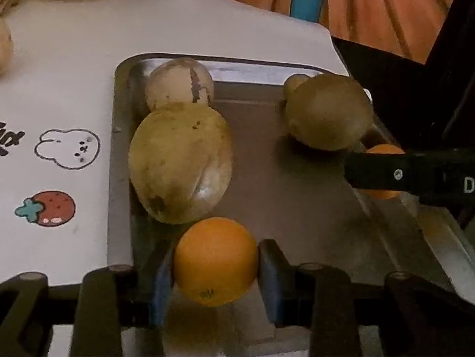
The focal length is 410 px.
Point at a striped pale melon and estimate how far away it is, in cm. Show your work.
Location: (180, 85)
Edges: (145, 87), (212, 79)
Apparent size = √((212 - 145)² + (87 - 79)²) = 67 px
Real size ≈ 4.5 cm
Distance = focal length × real size / apparent size = 410 × 4.5 / 67 = 27.5 cm
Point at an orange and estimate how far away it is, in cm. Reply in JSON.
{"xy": [216, 260], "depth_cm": 13.5}
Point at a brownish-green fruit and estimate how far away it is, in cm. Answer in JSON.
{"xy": [328, 110], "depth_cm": 26.6}
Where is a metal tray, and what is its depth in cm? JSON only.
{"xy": [267, 121], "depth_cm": 31.0}
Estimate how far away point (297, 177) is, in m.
0.263
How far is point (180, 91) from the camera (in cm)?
26.5
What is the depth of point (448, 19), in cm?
79.9
